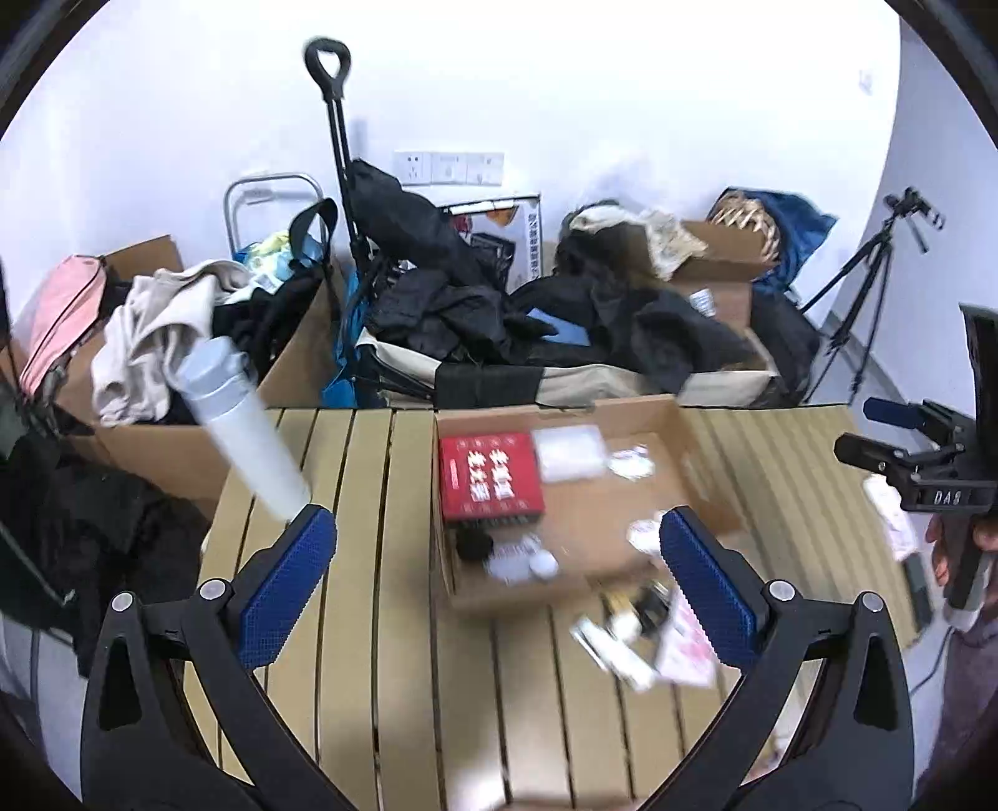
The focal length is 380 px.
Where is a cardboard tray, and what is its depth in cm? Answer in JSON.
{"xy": [562, 493], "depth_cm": 42.9}
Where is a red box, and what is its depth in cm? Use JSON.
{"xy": [490, 478], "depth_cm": 40.4}
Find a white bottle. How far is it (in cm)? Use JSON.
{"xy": [244, 425], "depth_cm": 27.6}
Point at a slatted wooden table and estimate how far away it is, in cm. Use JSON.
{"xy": [368, 500], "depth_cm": 41.1}
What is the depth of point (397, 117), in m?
0.660
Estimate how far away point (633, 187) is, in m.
0.781
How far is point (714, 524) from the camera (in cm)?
37.4
